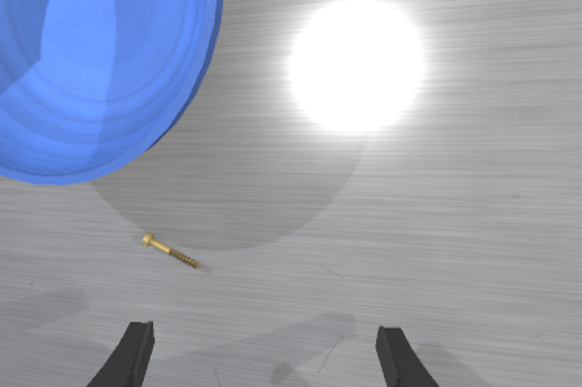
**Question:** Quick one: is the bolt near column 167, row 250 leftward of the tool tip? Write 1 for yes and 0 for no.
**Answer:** 1

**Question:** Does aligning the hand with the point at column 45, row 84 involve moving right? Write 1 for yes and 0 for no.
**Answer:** 0

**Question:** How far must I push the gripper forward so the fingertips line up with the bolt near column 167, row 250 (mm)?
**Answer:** 36 mm

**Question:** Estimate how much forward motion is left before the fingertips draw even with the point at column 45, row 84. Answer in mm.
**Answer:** 61 mm

